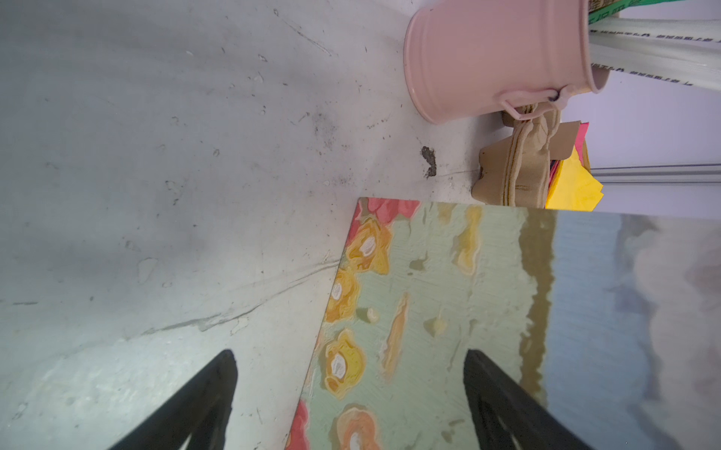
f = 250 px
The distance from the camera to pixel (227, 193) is 0.137 m.
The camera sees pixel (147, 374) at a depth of 0.122 m.
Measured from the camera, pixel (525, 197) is 0.316 m away.
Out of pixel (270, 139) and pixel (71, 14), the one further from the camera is pixel (270, 139).
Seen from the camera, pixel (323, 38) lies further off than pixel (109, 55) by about 0.060 m.
